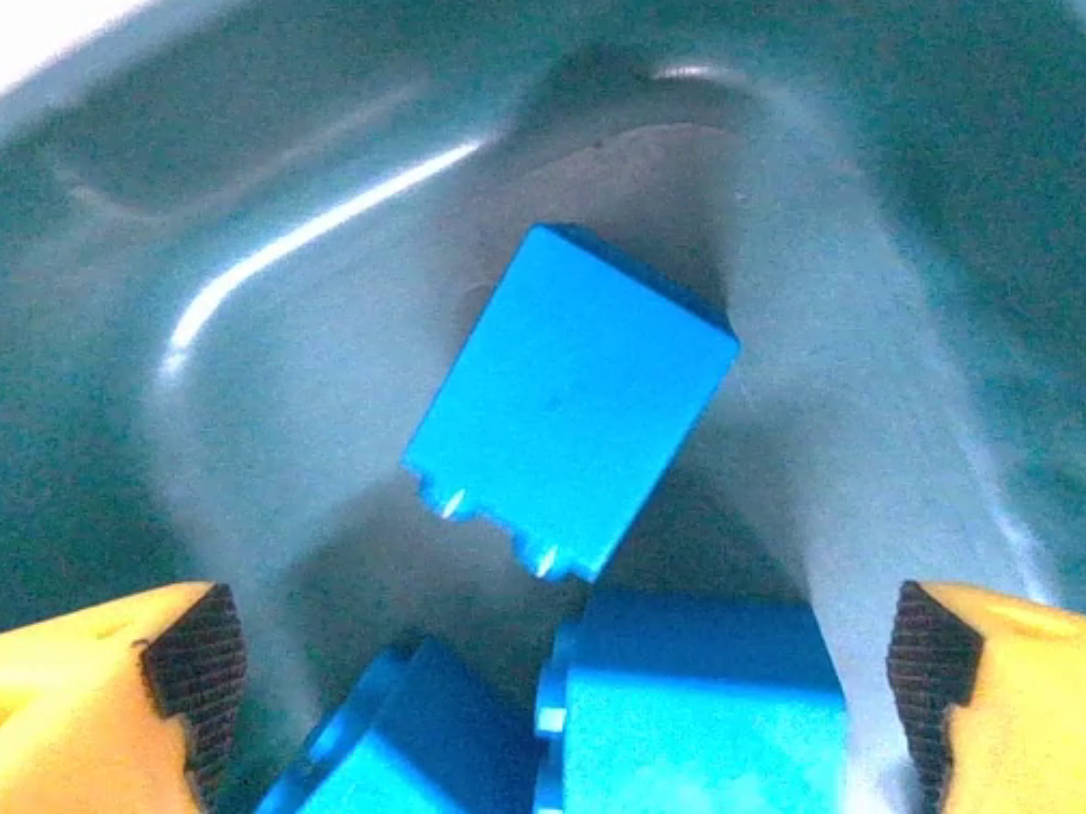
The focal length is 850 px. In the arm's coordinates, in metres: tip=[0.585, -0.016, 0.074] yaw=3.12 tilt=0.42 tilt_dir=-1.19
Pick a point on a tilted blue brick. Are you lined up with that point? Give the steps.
Tilted blue brick: pixel (574, 401)
Going straight down, the gripper lands at: (596, 553)
Offset right in the picture ≈ -0.003 m
Offset up in the picture ≈ 0.021 m
Picture right, in the arm's axes = (cos(yaw), sin(yaw)) = (cos(3.12), sin(3.12)) = (-1.000, 0.022)
Picture up, in the arm's axes = (-sin(yaw), cos(yaw)) = (-0.022, -1.000)
Move = offset right * picture right + offset up * picture up = -0.003 * (-1.000, 0.022) + 0.021 * (-0.022, -1.000) = (0.003, -0.021) m
Target = tip + move = (0.585, -0.016) + (0.003, -0.021) = (0.588, -0.037) m
Distance to move = sqrt(0.003^2 + (-0.021)^2) = 0.021 m
Lined up (within 0.02 m)? 0.021 >= 0.02, so no
